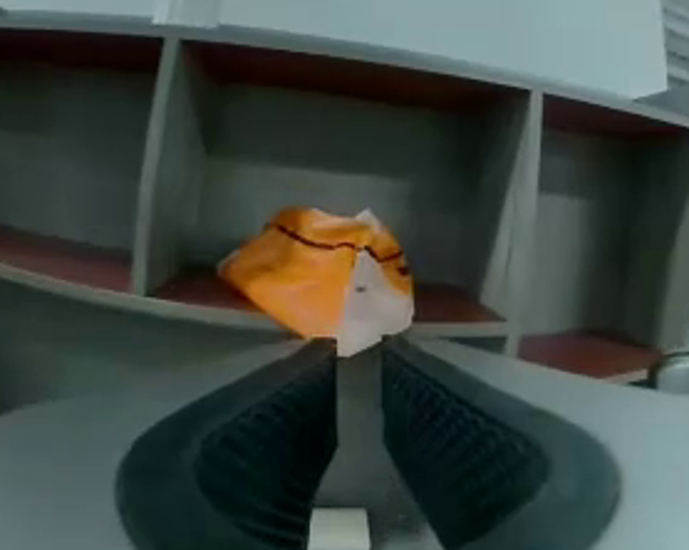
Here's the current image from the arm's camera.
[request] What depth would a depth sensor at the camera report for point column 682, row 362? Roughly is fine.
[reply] 0.14 m.
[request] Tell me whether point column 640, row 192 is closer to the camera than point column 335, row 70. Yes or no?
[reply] No.
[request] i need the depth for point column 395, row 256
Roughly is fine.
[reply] 0.31 m.
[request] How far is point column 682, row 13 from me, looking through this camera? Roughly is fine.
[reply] 1.15 m.
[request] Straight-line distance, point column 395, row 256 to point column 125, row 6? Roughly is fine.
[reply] 0.43 m.
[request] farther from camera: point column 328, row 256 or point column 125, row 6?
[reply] Point column 125, row 6.
